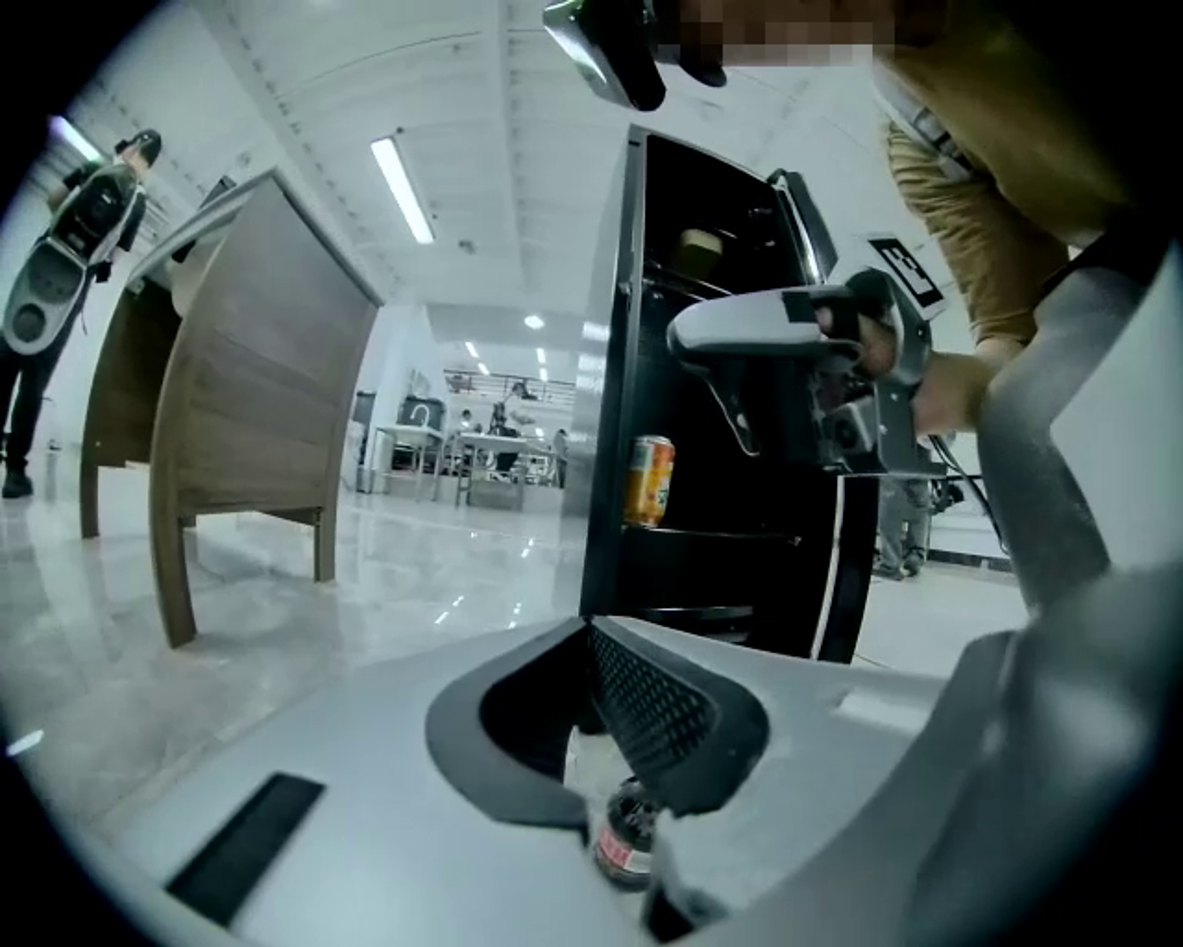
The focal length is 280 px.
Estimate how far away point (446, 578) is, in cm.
73.7
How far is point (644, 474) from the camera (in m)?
0.337
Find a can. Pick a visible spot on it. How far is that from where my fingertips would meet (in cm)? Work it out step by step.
Where the fingertips would meet: pixel (609, 603), depth ≈ 11.0 cm
Can: pixel (651, 468), depth ≈ 33.5 cm
Ahead = object depth - fingertip depth = 33.5 - 11.0 = 22.5 cm
Right of the fingertips ≈ 6.6 cm
Down from the fingertips ≈ -6.1 cm
Total distance = sqrt(ahead^2 + right^2 + down^2) = sqrt(22.5^2 + 6.6^2 + (-6.1)^2) = 24.2 cm
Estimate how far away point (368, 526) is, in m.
1.173
